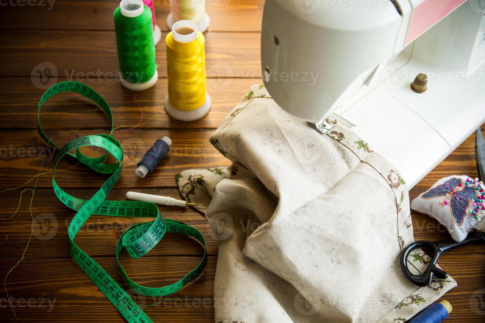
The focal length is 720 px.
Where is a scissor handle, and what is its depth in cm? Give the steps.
Location: (429, 270)
Endpoints: (417, 241), (429, 284)
Span in pixels = √((429 − 417)² + (284 − 241)²) = 45 px
Real span ≈ 4.4 cm
Distance = focal length × real span ÷ span in pixels = 720 × 4.4 ÷ 45 = 70.4 cm
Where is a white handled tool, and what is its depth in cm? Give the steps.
Location: (160, 200)
Endpoints: (126, 194), (204, 208)
Span in pixels = √((204 − 126)² + (208 − 194)²) = 79 px
Real span ≈ 8.6 cm
Distance = focal length × real span ÷ span in pixels = 720 × 8.6 ÷ 79 = 78.4 cm
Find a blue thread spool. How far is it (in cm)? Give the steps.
Location: (153, 157)
Endpoints: (138, 176), (169, 138)
Span in pixels = √((169 − 138)² + (176 − 138)²) = 49 px
Real span ≈ 5.5 cm
Distance = focal length × real span ÷ span in pixels = 720 × 5.5 ÷ 49 = 80.8 cm
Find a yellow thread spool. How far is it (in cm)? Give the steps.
Location: (186, 73)
Endpoints: (184, 20), (188, 120)
Span in pixels = √((188 − 184)² + (120 − 20)²) = 100 px
Real span ≈ 11.5 cm
Distance = focal length × real span ÷ span in pixels = 720 × 11.5 ÷ 100 = 82.8 cm
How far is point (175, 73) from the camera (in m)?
0.82
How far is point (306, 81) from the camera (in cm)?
60.7
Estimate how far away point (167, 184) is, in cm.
80.5
